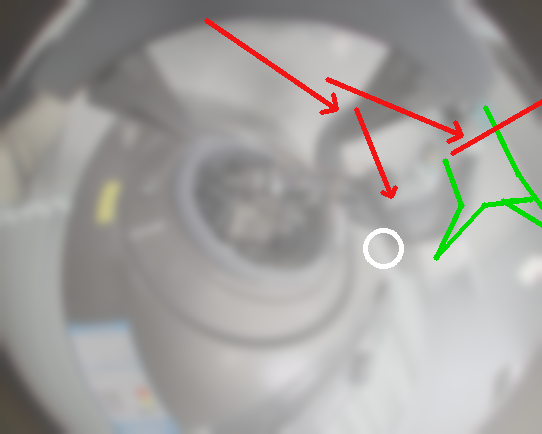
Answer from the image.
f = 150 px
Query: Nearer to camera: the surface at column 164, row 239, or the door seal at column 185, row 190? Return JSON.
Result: {"result": "surface at column 164, row 239"}
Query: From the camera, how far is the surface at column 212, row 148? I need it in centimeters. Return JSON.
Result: {"result_cm": 26.6}
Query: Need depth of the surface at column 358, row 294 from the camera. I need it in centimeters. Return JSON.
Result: {"result_cm": 23.5}
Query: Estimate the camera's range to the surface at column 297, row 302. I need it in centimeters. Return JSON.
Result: {"result_cm": 17.8}
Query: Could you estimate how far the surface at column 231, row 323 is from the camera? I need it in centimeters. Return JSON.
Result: {"result_cm": 12.3}
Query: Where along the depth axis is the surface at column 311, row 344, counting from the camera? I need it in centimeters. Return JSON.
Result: {"result_cm": 13.9}
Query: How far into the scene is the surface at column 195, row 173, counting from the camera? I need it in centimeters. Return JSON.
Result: {"result_cm": 27.4}
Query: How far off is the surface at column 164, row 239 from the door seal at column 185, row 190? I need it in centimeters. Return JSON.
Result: {"result_cm": 7.2}
